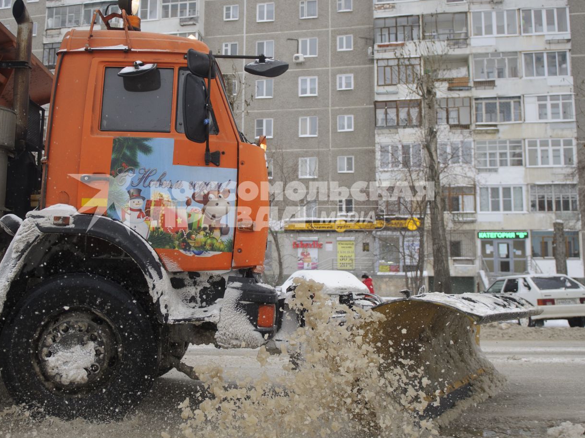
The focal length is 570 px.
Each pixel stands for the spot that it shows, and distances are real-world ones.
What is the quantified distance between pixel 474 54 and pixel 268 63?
34591 millimetres

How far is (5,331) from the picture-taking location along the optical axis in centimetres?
405

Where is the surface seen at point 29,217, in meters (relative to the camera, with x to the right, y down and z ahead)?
(-1.91, -0.01, 4.02)

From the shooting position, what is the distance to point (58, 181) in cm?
426

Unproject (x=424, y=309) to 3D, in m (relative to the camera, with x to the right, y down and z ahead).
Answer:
(0.99, 0.68, 4.44)

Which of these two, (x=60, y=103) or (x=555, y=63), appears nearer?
(x=60, y=103)

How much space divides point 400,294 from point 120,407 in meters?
2.95

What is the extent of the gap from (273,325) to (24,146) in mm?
2645

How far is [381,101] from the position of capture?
119 feet

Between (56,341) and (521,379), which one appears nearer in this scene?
(56,341)

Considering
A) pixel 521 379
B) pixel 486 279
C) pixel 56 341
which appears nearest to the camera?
pixel 56 341

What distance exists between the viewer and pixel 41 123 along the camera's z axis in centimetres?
510

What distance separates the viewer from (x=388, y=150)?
113ft

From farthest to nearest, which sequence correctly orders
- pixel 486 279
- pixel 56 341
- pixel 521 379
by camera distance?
pixel 486 279 > pixel 521 379 > pixel 56 341

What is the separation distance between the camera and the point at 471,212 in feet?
118

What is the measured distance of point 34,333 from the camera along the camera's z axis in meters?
3.99

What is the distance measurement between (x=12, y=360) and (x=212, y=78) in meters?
2.60

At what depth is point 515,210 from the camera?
35584 millimetres

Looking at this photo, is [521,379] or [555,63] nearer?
[521,379]

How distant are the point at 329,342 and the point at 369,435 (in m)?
0.67

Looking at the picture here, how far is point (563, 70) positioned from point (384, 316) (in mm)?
36634

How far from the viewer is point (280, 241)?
3703 centimetres

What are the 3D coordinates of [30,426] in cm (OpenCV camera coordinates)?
(-183, 145, 390)
